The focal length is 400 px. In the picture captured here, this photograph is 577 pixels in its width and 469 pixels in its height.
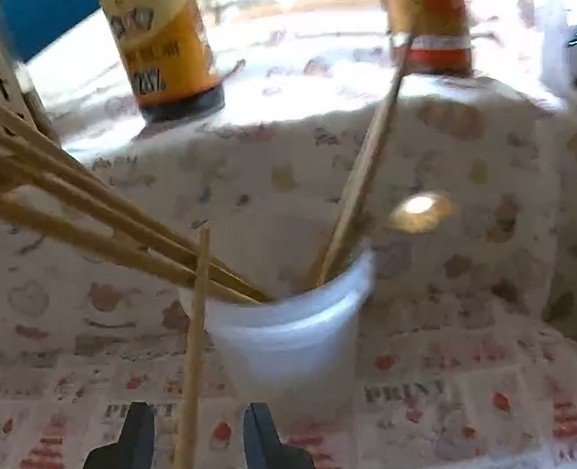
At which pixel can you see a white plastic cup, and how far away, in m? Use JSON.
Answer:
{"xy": [291, 328], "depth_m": 0.162}

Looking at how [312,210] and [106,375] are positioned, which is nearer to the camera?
[312,210]

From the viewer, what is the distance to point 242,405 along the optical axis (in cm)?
23.2

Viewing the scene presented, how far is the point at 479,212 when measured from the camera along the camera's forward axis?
260 millimetres

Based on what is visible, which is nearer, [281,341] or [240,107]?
[281,341]

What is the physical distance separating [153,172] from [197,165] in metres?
0.026

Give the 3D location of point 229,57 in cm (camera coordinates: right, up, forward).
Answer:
(-4.1, 14.6, 30.4)

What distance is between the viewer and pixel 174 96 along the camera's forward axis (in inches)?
9.31

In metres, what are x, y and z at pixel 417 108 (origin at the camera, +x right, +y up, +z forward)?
(0.078, 0.075, 0.222)

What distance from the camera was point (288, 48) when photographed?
306 mm

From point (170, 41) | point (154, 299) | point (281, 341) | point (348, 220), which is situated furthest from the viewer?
point (154, 299)

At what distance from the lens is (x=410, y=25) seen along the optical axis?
0.236 meters

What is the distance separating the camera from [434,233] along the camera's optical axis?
0.266 meters

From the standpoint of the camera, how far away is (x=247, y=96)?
26.4 cm

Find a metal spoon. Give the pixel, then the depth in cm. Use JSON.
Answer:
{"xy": [419, 210], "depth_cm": 15.2}

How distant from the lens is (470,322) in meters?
0.269

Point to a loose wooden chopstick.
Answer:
[190, 393]

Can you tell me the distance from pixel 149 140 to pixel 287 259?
0.369 feet

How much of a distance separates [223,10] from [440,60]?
14.4 centimetres

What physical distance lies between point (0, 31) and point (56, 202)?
0.424 ft
